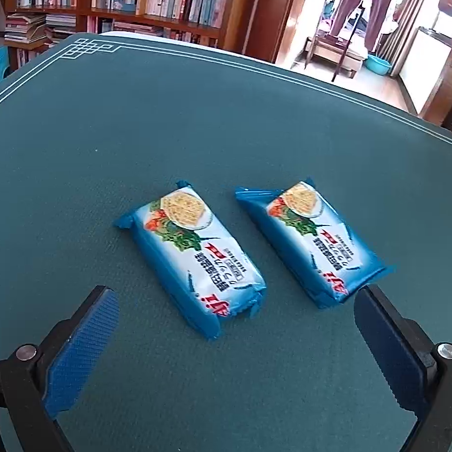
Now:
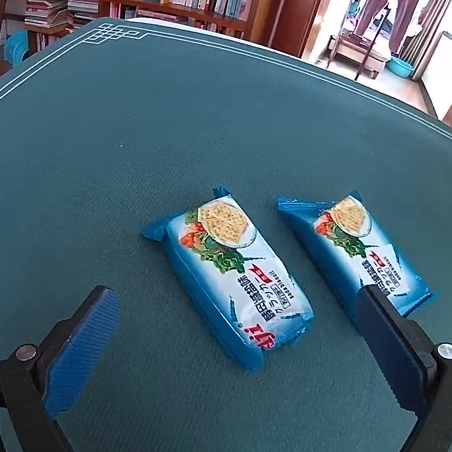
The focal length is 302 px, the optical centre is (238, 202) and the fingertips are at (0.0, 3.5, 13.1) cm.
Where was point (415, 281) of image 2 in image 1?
[368, 256]
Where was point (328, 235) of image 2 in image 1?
[280, 217]
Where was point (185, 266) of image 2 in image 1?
[149, 247]
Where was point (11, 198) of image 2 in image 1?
[0, 203]
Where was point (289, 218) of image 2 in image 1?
[247, 206]
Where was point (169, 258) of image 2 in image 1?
[136, 242]
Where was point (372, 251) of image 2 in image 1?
[323, 230]
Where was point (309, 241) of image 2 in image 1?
[263, 224]
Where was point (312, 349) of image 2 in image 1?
[271, 321]
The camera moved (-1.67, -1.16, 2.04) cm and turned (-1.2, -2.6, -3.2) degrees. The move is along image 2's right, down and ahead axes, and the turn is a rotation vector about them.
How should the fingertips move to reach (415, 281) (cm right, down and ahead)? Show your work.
Same point in image 1: (368, 256)
Lens distortion: too large to triangulate
Depth by eye ≈ 15.3 cm
Right of the camera ≈ 10.5 cm
Down from the camera ≈ 4.7 cm
From the fingertips = (right, down, depth) - fingertips = (10.5, 4.7, 15.3) - (0.0, 3.5, 13.1) = (10.5, 1.2, 2.2) cm
Between the fingers? no
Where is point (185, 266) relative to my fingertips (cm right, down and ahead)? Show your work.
Same point in image 1: (149, 247)
Lens distortion: small
Without the rotation = (149, 247) rotated by (1.2, 2.6, 3.2) degrees = (162, 235)
Shift in y = 235 - 266 = -31 px
Pixels from centre = 235 - 202 = 33 px
Depth = (focal length · move down - pixels from centre · move ahead) / shift = (302 · (-1.16) - 33 · 2.04) / (-31) = (-350.32 - 67.32) / (-31) = -417.64 / (-31) = 13.5 cm
Right of the camera = (x - centre x) · depth / focal length = (185 - 238) · 13.5 / 302 = -2.4 cm
Down from the camera = (y - centre y) · depth / focal length = (266 - 202) · 13.5 / 302 = 2.9 cm
From the fingertips = (right, down, depth) - fingertips = (-2.4, 2.9, 13.5) - (0.0, 3.5, 13.1) = (-2.4, -0.6, 0.4) cm
Between the fingers? maybe
